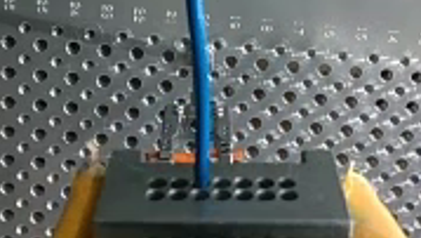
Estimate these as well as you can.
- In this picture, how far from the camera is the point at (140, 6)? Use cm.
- Around 43.4cm.
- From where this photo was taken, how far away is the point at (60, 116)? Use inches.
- Around 18.0in.
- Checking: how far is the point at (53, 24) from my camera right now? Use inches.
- Around 17.2in.
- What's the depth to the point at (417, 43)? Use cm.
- Around 44.4cm.
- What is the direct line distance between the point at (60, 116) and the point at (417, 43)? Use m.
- Around 0.233m.
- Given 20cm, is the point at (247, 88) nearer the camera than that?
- No.
